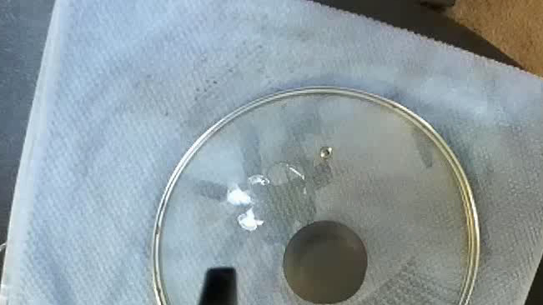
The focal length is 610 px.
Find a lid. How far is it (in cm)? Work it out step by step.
Location: (318, 197)
Edge pixels: (177, 167), (466, 300)
Apparent size = √((466 - 177)² + (300 - 167)²) = 318 px
True size ≈ 26.4 cm
Depth = focal length · true size / apparent size = 610 · 26.4 / 318 = 50.6 cm
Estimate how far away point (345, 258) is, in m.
0.446
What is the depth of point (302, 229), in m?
0.475
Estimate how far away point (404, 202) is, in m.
0.497
